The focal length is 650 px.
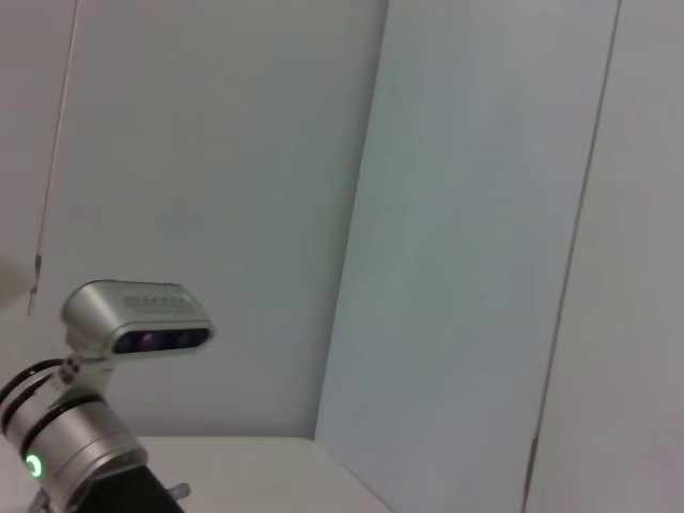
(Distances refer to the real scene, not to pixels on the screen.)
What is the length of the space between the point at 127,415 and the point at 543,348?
49.8cm

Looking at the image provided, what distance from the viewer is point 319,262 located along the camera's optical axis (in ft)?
2.809

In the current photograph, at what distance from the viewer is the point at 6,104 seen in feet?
2.191

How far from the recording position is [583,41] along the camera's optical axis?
21.92 inches

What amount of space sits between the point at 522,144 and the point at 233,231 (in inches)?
14.44

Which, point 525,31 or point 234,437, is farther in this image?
point 234,437

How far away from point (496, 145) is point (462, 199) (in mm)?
64

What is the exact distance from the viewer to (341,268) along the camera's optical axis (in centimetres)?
87.1

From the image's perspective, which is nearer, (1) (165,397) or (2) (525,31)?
(2) (525,31)

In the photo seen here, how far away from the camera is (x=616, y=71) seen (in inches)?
20.64

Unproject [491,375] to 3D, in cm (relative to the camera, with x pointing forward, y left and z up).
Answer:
(60.0, -13.1, -10.8)

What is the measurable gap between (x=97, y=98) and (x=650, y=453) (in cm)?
62.4

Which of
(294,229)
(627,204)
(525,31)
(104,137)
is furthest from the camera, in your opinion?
(294,229)

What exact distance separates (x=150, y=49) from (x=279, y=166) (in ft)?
0.645

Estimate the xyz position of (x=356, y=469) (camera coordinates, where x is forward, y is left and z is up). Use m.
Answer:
(0.786, -0.009, -0.255)

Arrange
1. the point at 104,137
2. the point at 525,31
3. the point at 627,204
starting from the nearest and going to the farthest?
the point at 627,204 → the point at 525,31 → the point at 104,137

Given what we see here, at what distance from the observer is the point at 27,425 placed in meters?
0.344

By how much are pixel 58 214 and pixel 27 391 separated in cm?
40.4

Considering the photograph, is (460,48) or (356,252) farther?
(356,252)

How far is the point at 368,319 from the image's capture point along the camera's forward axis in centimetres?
79.7

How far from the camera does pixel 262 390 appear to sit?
2.791ft

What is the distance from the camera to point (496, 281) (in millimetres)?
608

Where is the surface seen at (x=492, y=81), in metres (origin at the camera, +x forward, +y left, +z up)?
(0.650, -0.143, 0.177)
